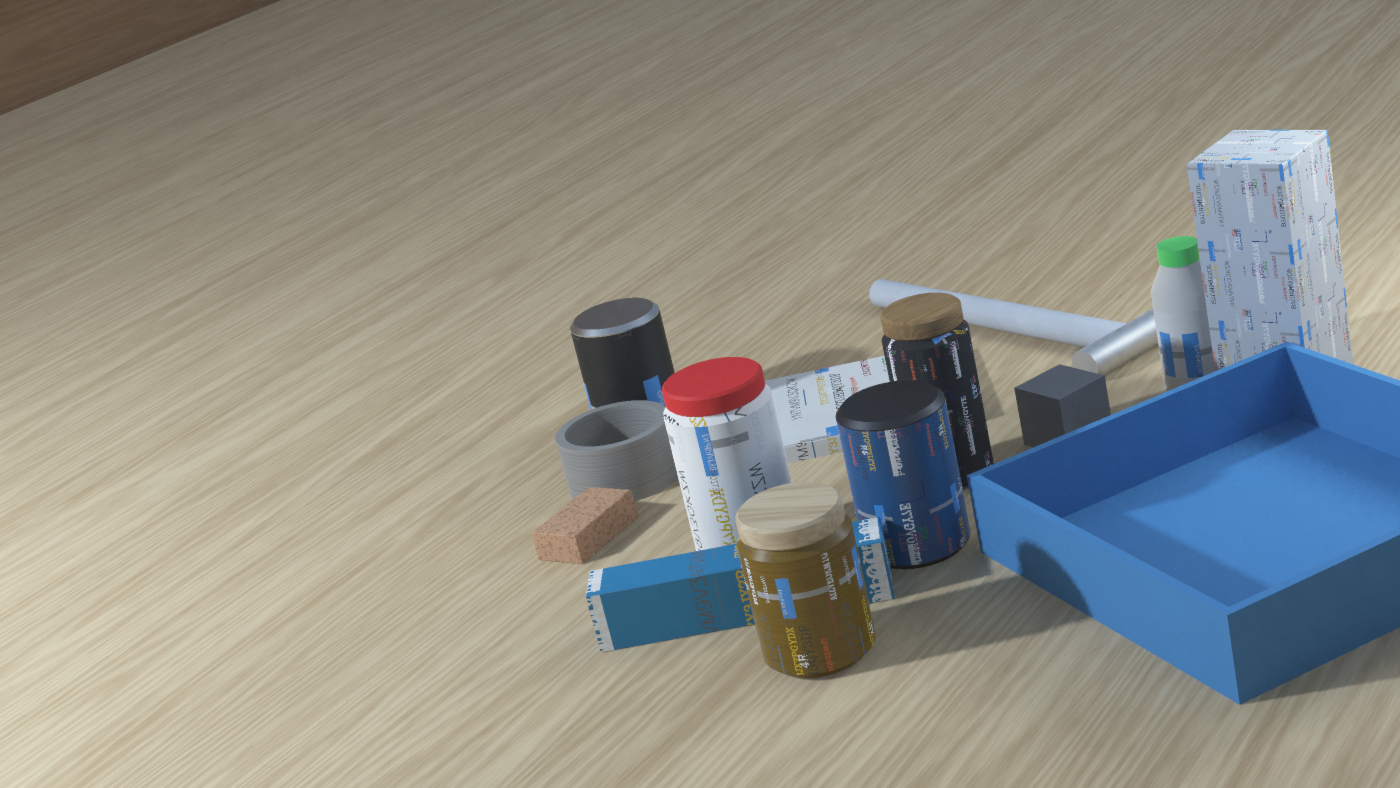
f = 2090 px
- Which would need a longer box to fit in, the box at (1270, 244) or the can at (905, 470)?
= box
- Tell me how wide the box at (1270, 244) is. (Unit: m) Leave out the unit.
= 0.10
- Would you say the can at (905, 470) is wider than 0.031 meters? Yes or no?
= yes
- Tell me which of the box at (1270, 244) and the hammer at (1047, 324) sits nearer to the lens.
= box
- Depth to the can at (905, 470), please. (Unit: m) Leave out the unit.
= 1.37
